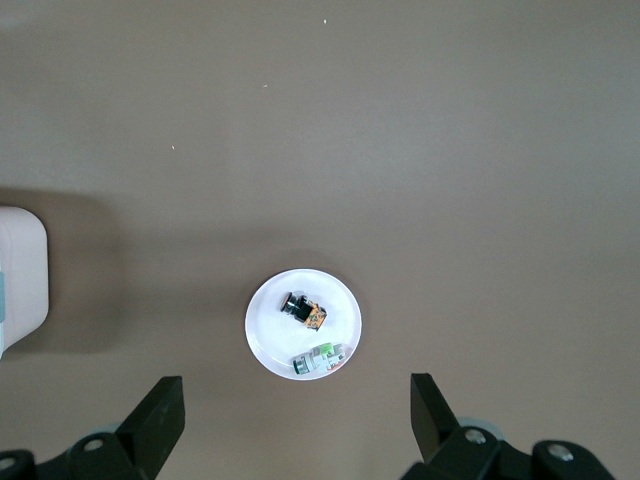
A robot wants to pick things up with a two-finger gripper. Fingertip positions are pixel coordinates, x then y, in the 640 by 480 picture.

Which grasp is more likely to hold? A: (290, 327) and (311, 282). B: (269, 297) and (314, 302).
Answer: A

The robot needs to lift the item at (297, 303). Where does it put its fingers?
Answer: [[295, 321], [314, 293]]

